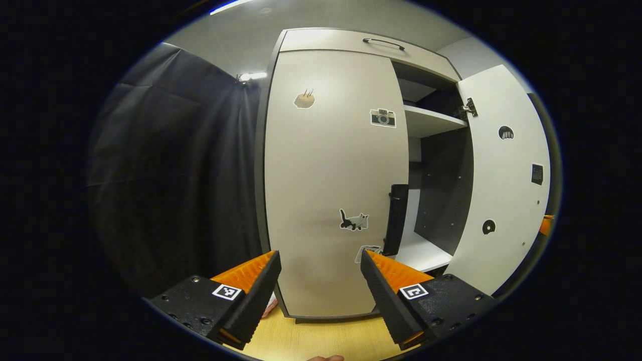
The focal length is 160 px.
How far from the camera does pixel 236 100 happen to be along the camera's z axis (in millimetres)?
840

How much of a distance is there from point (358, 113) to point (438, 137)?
14.60 inches

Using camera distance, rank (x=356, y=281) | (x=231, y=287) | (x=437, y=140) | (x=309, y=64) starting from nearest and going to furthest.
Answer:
(x=231, y=287) → (x=309, y=64) → (x=356, y=281) → (x=437, y=140)

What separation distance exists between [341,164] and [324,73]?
0.654 feet

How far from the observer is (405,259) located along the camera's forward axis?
37.6 cm

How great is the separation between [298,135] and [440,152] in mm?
459

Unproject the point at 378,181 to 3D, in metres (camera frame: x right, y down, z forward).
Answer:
(0.094, -0.002, 0.251)

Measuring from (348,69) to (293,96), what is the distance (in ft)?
0.414

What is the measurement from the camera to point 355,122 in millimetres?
243

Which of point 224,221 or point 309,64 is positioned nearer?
point 309,64

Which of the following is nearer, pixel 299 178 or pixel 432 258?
pixel 299 178

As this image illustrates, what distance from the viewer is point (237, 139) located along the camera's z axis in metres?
0.880

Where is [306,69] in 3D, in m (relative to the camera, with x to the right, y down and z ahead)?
(-0.028, -0.247, 0.235)

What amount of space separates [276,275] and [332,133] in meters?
0.231

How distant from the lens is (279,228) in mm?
259

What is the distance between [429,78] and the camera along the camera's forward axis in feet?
0.920

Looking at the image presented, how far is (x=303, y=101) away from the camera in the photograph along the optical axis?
9.43 inches

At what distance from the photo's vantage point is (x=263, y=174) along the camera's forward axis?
24.9cm

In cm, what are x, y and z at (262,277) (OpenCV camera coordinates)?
(-4.2, 7.7, 9.1)

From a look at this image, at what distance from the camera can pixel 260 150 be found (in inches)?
9.60

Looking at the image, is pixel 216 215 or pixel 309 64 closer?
pixel 309 64

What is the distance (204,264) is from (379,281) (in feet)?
2.856

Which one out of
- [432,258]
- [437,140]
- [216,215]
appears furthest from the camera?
[216,215]
